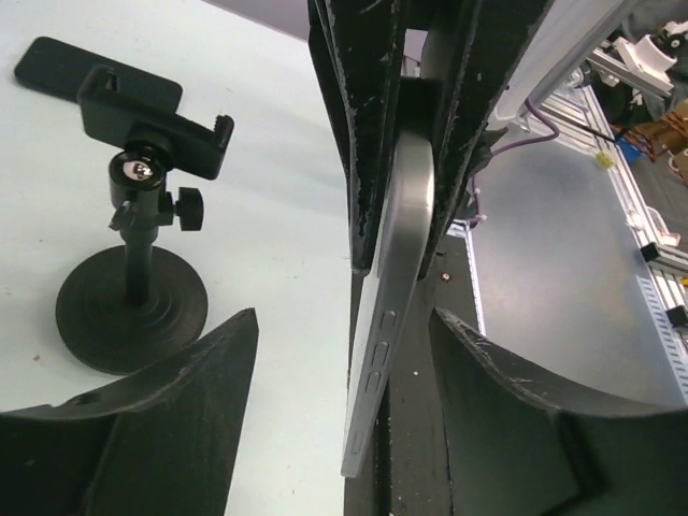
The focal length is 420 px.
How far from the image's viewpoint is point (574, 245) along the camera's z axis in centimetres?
65.8

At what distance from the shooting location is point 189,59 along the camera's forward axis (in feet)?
1.710

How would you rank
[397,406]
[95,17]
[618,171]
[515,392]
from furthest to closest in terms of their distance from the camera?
1. [618,171]
2. [95,17]
3. [397,406]
4. [515,392]

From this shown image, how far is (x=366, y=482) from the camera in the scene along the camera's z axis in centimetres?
35.7

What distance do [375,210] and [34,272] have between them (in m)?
0.344

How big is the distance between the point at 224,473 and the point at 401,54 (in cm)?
11.0

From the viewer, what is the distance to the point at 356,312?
0.438m

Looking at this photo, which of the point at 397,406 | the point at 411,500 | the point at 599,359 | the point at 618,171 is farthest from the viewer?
the point at 618,171

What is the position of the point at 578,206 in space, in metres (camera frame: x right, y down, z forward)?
(0.401, -0.094, 0.723)

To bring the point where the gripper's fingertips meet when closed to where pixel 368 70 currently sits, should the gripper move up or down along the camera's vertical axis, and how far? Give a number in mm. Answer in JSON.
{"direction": "up", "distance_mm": 57}

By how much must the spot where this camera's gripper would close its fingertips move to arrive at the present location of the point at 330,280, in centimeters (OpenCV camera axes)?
(-1.6, 0.2, 29.5)

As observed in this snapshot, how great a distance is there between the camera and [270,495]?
322 mm

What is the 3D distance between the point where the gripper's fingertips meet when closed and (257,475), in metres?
0.240

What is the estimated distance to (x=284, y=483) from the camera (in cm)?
33.0

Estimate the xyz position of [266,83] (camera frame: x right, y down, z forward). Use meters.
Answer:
(-0.109, -0.237, 0.557)

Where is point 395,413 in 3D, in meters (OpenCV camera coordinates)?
(0.044, 0.143, 0.393)

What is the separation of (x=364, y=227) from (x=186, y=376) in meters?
0.054

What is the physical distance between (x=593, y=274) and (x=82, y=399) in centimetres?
70.8

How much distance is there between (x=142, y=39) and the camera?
1.661 ft

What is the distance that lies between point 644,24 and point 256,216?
56.47 inches

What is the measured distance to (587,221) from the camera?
0.710 meters

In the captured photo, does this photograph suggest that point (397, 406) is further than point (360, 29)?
Yes

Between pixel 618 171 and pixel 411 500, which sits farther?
pixel 618 171

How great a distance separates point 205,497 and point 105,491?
41 mm

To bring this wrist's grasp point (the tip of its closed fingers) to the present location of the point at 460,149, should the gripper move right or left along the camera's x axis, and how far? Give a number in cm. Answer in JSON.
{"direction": "right", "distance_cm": 2.8}

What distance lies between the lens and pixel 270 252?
1.414 feet

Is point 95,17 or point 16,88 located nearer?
point 16,88
